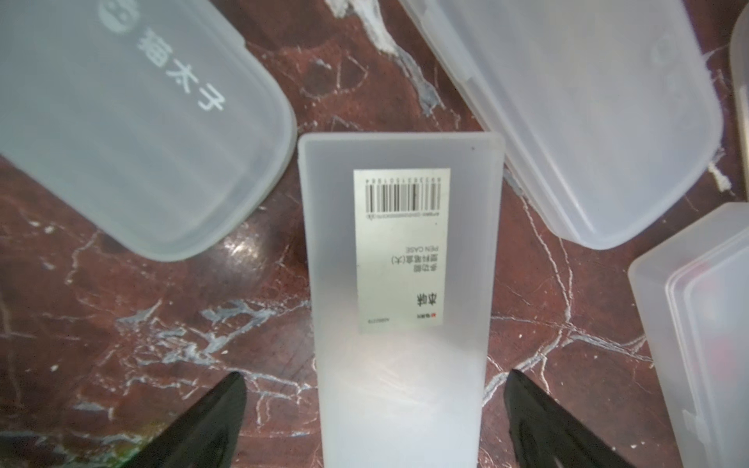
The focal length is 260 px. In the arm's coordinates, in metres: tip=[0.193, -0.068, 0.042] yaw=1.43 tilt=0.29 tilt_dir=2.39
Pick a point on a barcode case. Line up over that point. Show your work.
Barcode case: at (398, 405)
Going straight down, the gripper lands at: (370, 364)
Gap right in the image ≈ 0.012 m
Gap up in the image ≈ -0.021 m
Image right, in the arm's axes = (cos(yaw), sin(yaw)) = (cos(1.43), sin(1.43)) = (0.140, 0.990)
Image up, in the arm's axes = (-sin(yaw), cos(yaw)) = (-0.990, 0.140)
Move = gap right * image right + gap up * image up = 0.012 * (0.140, 0.990) + (-0.021) * (-0.990, 0.140) = (0.022, 0.009) m
Target = tip + move = (0.193, -0.068) + (0.022, 0.009) = (0.215, -0.059) m
Length of the move = sqrt(0.022^2 + 0.009^2) = 0.024 m
Lined up before moving (within 0.02 m)? 0.024 >= 0.02, so no
